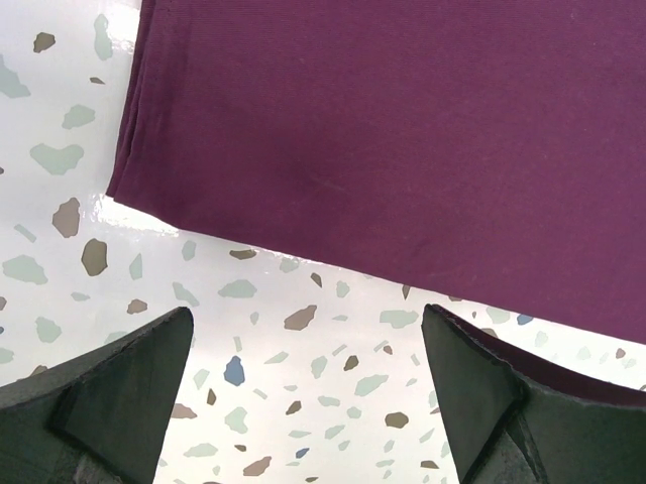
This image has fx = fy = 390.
- camera distance: the point at (266, 392) less than the point at (554, 42)?
= No
- camera distance: the point at (407, 469) less than the point at (85, 438)?
= No
- camera distance: the point at (508, 277) less than the point at (271, 122)?
= No
- dist the point at (271, 122) to the point at (266, 392)? Answer in cm. Number only.
= 16.6
- How far does the point at (508, 277) sit from the point at (407, 469)? Answer in cm. Number only.
= 17.0
- How far is the point at (554, 42) located from the point at (85, 438)? Answer in cm. Number only.
= 25.9
- How far is the point at (540, 366) from where the picture was taken? Answer in cm. Number only.
= 8.7
